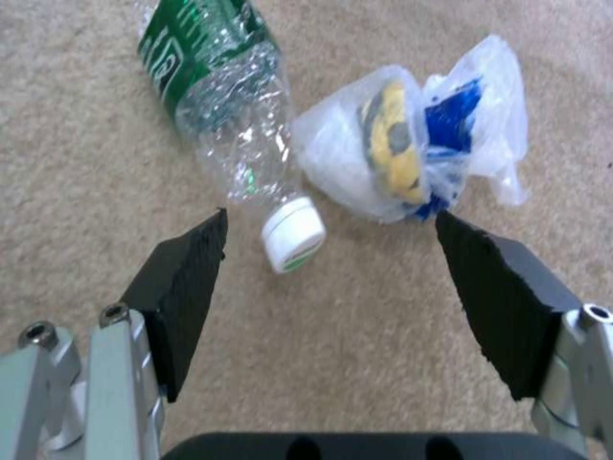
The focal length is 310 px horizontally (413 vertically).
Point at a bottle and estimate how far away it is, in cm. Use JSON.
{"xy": [209, 53], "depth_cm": 17.9}
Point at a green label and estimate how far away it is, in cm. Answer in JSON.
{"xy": [192, 36], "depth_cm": 18.3}
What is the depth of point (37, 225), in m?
0.17
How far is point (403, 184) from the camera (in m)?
0.18
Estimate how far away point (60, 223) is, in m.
0.17
